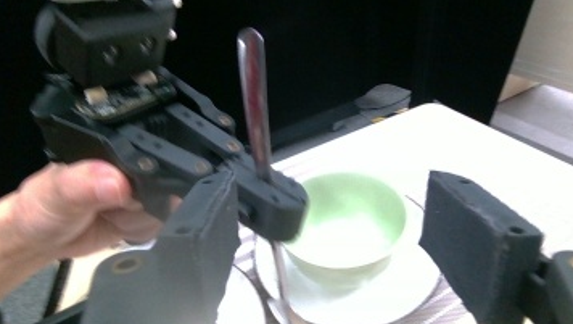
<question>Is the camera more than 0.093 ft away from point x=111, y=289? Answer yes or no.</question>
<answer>yes</answer>
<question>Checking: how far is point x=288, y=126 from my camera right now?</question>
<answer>roughly 5.3 ft</answer>
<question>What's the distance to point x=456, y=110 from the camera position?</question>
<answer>roughly 4.9 ft</answer>
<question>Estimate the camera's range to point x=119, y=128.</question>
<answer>roughly 0.6 ft</answer>
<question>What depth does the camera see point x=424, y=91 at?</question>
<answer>roughly 5.2 ft</answer>
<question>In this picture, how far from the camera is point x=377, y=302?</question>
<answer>roughly 1.0 ft</answer>
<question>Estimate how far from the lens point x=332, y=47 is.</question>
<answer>roughly 4.9 ft</answer>
